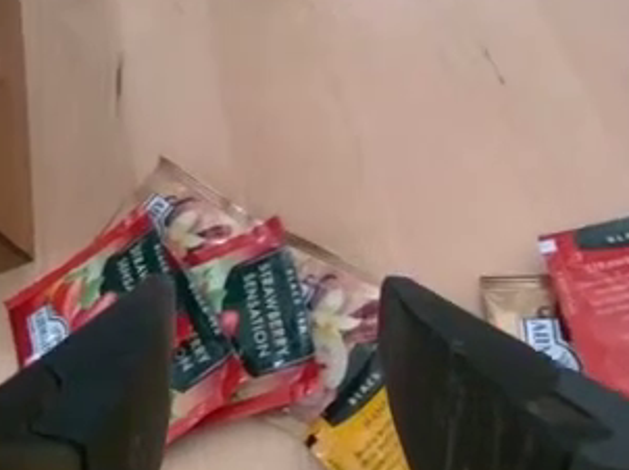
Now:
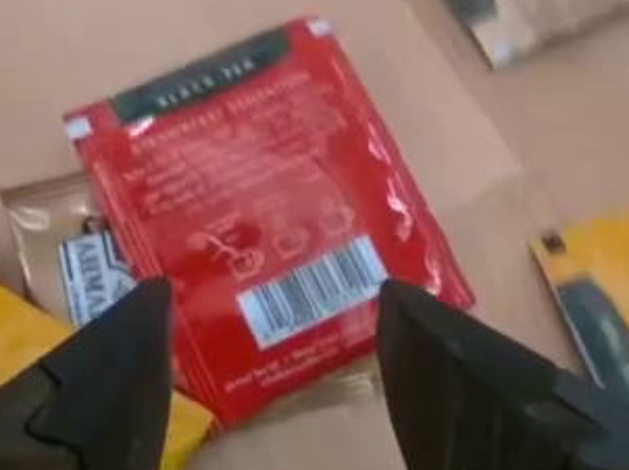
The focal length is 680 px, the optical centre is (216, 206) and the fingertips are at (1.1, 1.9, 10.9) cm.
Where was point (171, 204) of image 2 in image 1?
[613, 310]
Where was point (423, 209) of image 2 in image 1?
out of view
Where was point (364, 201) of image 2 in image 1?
out of view
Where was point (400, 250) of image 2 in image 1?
out of view
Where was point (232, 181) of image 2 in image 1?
out of view
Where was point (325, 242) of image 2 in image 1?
out of view
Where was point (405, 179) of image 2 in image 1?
out of view
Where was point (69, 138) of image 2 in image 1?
[540, 251]
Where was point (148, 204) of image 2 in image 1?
[595, 307]
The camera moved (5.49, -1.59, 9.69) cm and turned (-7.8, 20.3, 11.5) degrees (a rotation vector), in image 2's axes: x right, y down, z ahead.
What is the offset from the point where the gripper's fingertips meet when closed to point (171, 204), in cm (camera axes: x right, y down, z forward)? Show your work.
Same point in image 1: (613, 310)
Lens distortion: small
With the camera's turn undone = (613, 310) rotated by (7.8, -20.3, -11.5) degrees = (338, 161)
Disparity in x = 338 − 171 = 167 px
Pixels from centre = 338 − 216 = 122 px
Depth = (focal length × move right − pixels from centre × move ahead) ÷ disparity = (680 × 5.49 − 122 × 9.69) ÷ 167 = (3733.2 − 1182.18) ÷ 167 = 2551.02 ÷ 167 = 15.3 cm
Right of the camera = (x − centre x) × depth ÷ focal length = (171 − 216) × 15.3 ÷ 680 = -1.0 cm
Down from the camera = (y − centre y) × depth ÷ focal length = (204 − 206) × 15.3 ÷ 680 = 0.0 cm
Offset = (right, down, depth) − fingertips = (-1.0, 0.0, 15.3) − (1.1, 1.9, 10.9) = (-2.1, -1.9, 4.4) cm
Between the fingers? no
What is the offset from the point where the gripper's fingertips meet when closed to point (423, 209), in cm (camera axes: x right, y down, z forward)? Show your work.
Same point in image 1: out of view, so can't triangulate
Estimated depth ≈ 14.7 cm
Right of the camera = (x − centre x) × depth ÷ focal length = (423 − 216) × 14.7 ÷ 680 = 4.5 cm
Down from the camera = (y − centre y) × depth ÷ focal length = (209 − 206) × 14.7 ÷ 680 = 0.1 cm
Offset = (right, down, depth) − fingertips = (4.5, 0.1, 14.7) − (1.1, 1.9, 10.9) = (3.4, -1.8, 3.8) cm
Between the fingers? no
